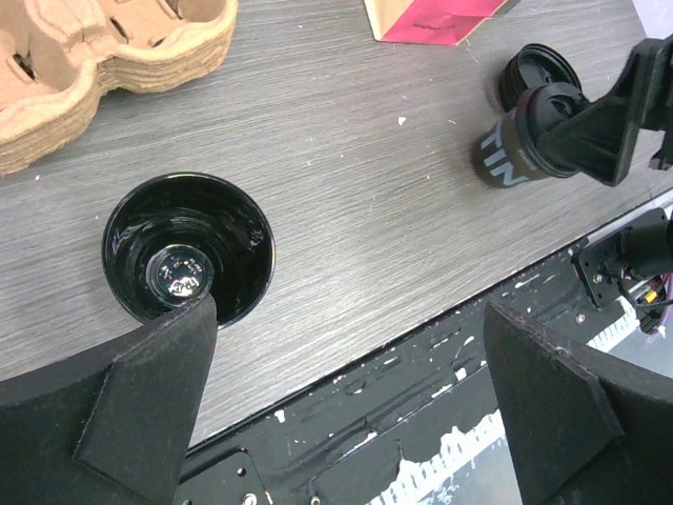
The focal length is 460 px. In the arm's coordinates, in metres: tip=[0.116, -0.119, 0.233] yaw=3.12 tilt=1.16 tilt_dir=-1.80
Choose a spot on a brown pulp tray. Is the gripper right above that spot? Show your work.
Brown pulp tray: pixel (20, 60)
Spot straight below the gripper: (225, 341)
Gap right in the image ≈ -0.148 m
Gap up in the image ≈ 0.170 m
Image right, in the arm's axes = (cos(yaw), sin(yaw)) = (cos(3.12), sin(3.12)) = (-1.000, 0.022)
Image up, in the arm's axes = (-sin(yaw), cos(yaw)) = (-0.022, -1.000)
Move = gap right * image right + gap up * image up = -0.148 * (-1.000, 0.022) + 0.170 * (-0.022, -1.000) = (0.144, -0.173) m
Target = tip + move = (0.116, -0.119) + (0.144, -0.173) = (0.260, -0.292) m
Distance to move = sqrt(0.144^2 + (-0.173)^2) = 0.225 m
Lined up (within 0.02 m)? 0.225 >= 0.02, so no
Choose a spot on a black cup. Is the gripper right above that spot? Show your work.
Black cup: pixel (187, 236)
Spot straight below the gripper: (225, 341)
Gap right in the image ≈ -0.037 m
Gap up in the image ≈ 0.066 m
Image right, in the arm's axes = (cos(yaw), sin(yaw)) = (cos(3.12), sin(3.12)) = (-1.000, 0.022)
Image up, in the arm's axes = (-sin(yaw), cos(yaw)) = (-0.022, -1.000)
Move = gap right * image right + gap up * image up = -0.037 * (-1.000, 0.022) + 0.066 * (-0.022, -1.000) = (0.036, -0.067) m
Target = tip + move = (0.116, -0.119) + (0.036, -0.067) = (0.152, -0.186) m
Distance to move = sqrt(0.036^2 + (-0.067)^2) = 0.076 m
Lined up (within 0.02 m)? 0.076 >= 0.02, so no
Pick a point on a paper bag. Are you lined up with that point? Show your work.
Paper bag: pixel (413, 21)
Spot straight below the gripper: (225, 341)
Gap right in the image ≈ 0.149 m
Gap up in the image ≈ 0.308 m
Image right, in the arm's axes = (cos(yaw), sin(yaw)) = (cos(3.12), sin(3.12)) = (-1.000, 0.022)
Image up, in the arm's axes = (-sin(yaw), cos(yaw)) = (-0.022, -1.000)
Move = gap right * image right + gap up * image up = 0.149 * (-1.000, 0.022) + 0.308 * (-0.022, -1.000) = (-0.156, -0.305) m
Target = tip + move = (0.116, -0.119) + (-0.156, -0.305) = (-0.040, -0.424) m
Distance to move = sqrt((-0.156)^2 + (-0.305)^2) = 0.343 m
Lined up (within 0.02 m)? 0.343 >= 0.02, so no
